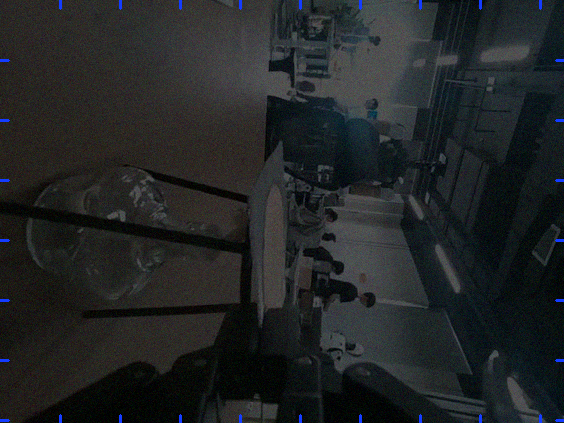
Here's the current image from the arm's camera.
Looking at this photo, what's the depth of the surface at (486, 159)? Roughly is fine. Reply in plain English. Depth: 15 ft.
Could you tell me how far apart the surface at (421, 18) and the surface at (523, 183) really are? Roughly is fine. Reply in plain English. ~10 ft
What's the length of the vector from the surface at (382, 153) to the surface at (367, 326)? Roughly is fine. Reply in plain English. roughly 12 ft
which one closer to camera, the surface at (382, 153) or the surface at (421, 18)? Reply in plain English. The surface at (382, 153) is closer.
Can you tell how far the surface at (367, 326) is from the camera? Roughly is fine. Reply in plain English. 17 ft, roughly.
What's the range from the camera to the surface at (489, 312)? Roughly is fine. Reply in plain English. That's 14 ft.
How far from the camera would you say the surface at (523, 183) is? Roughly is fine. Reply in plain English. 14 ft from the camera.
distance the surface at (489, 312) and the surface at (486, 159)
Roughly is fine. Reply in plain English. Best guess: 7 ft.
